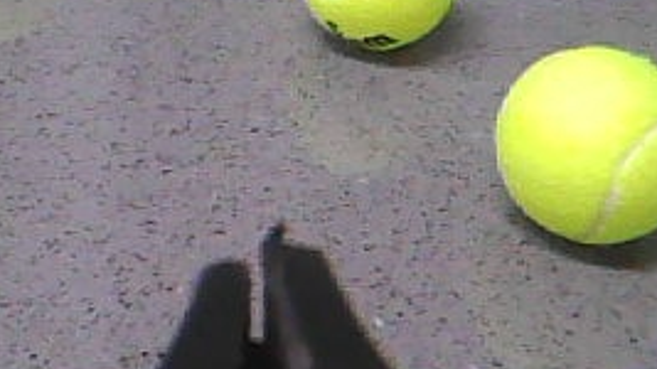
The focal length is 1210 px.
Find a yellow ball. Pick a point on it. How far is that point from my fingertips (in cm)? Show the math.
Where the fingertips would meet: at (274, 345), depth ≈ 11.7 cm
Yellow ball: at (599, 129), depth ≈ 39.0 cm
Forward = object depth − fingertip depth = 39.0 − 11.7 = 27.3 cm
Right of the fingertips ≈ 11.1 cm
Down from the fingertips ≈ 0.5 cm
Straight-line distance = √(forward² + right² + down²) = √(27.3² + 11.1² + 0.5²) = 29.5 cm
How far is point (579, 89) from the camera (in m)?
0.40
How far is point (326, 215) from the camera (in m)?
0.42
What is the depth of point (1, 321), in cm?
36.7
